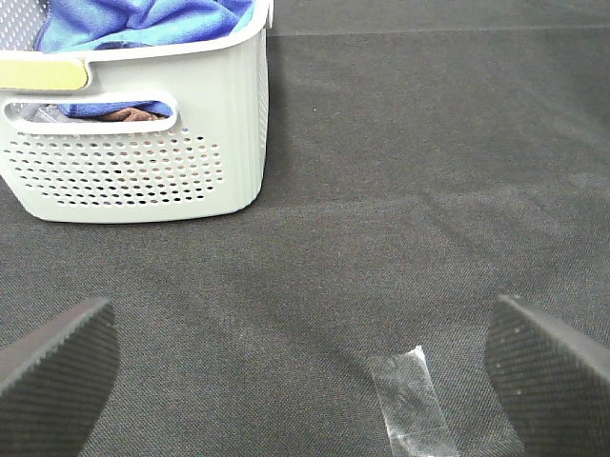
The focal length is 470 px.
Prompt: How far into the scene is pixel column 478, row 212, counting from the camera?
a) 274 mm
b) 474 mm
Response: b

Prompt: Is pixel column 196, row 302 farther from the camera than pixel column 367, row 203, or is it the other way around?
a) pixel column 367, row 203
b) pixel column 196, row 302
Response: a

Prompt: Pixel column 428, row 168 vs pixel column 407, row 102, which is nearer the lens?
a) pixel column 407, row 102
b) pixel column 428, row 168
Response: b

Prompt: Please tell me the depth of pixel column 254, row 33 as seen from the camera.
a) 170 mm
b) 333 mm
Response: b

